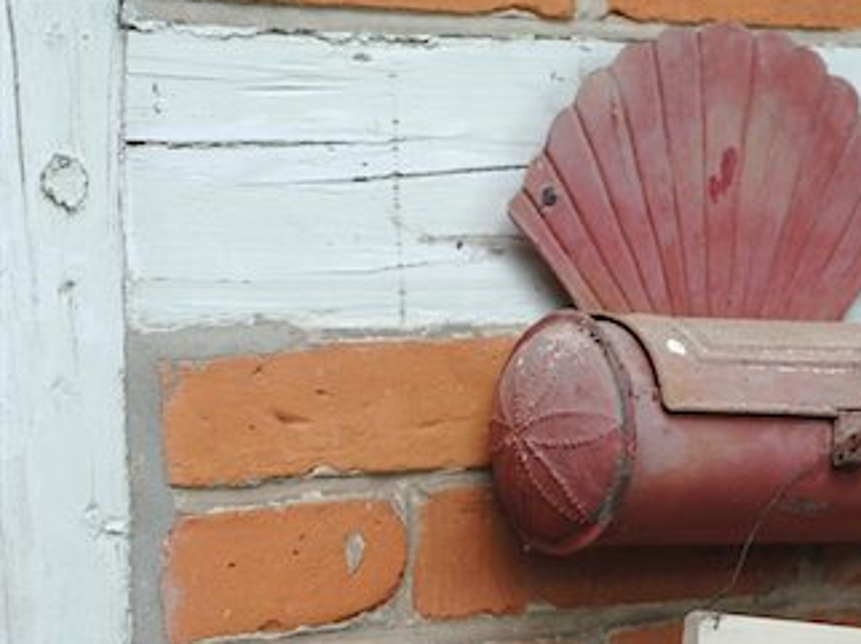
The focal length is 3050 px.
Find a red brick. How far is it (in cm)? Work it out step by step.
Pixel: (565, 583)
Endpoints: (418, 557), (790, 578)
Apparent size = √((790 - 418)² + (578 - 557)²) = 373 px
Real size ≈ 23.4 cm
Depth = focal length · real size / apparent size = 3050 · 23.4 / 373 = 191.3 cm
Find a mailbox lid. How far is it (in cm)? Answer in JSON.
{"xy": [827, 370], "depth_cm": 185.6}
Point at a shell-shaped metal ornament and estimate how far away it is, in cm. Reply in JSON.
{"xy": [715, 185], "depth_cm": 194.0}
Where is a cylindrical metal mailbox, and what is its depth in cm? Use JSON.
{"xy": [763, 434], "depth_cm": 182.2}
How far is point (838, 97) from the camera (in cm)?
197.7
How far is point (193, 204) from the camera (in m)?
1.823
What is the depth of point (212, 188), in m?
1.827
